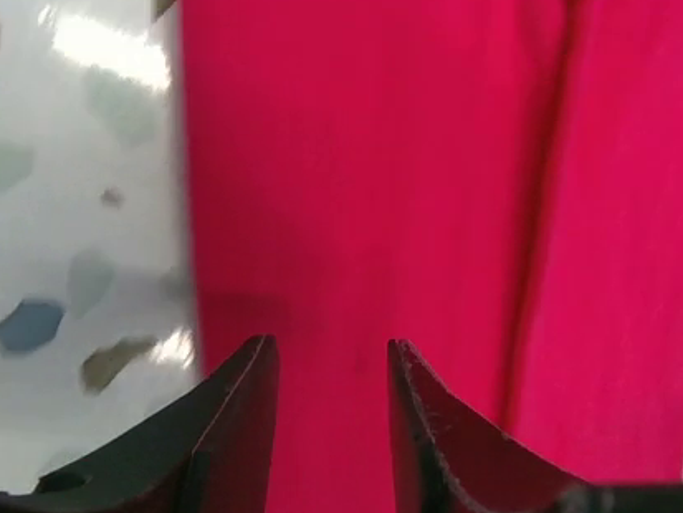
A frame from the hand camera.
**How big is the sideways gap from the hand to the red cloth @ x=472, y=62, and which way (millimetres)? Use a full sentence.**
The lateral shift required before the jaws line up with the red cloth @ x=472, y=62 is 40 millimetres to the right.

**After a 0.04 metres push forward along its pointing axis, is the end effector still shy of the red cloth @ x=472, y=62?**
Yes

